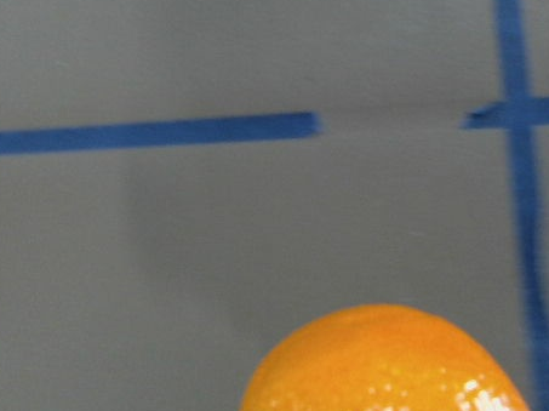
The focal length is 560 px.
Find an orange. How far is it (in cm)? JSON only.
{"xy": [370, 366], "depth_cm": 12.8}
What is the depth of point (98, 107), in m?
0.227
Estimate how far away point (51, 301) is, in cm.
22.3
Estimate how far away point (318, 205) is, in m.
0.210
